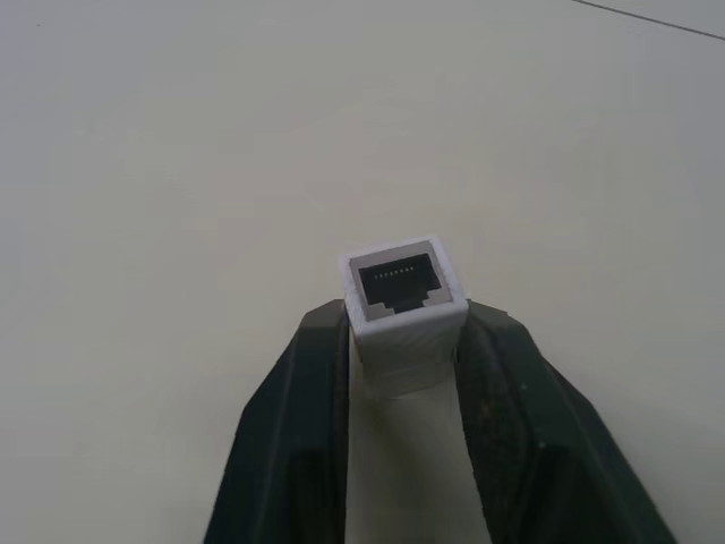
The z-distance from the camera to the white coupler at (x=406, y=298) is 8.2 centimetres.
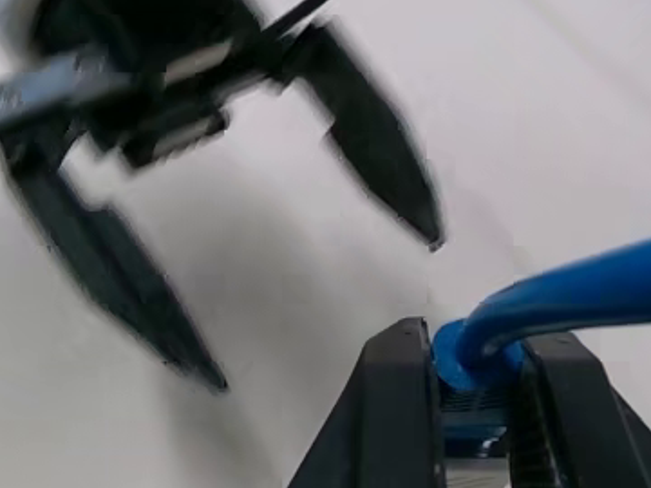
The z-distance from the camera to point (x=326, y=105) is 21.2 centimetres.
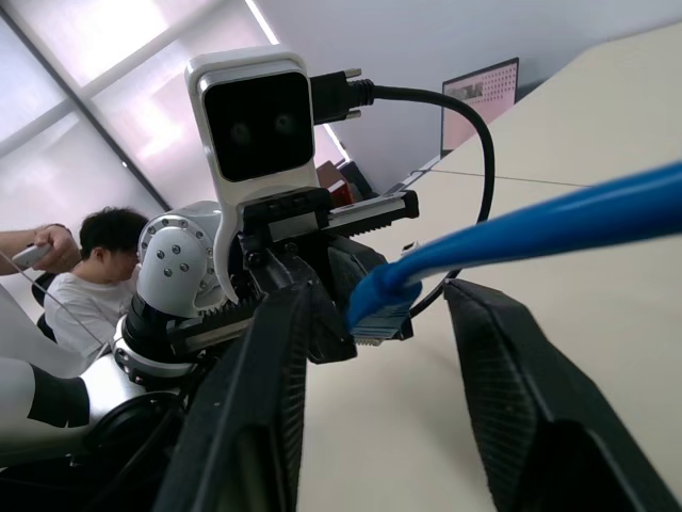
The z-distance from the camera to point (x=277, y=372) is 6.3 centimetres.
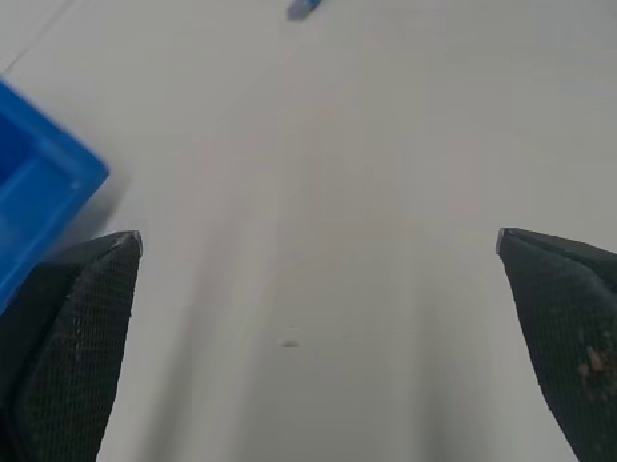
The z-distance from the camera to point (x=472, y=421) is 15.8 centimetres.
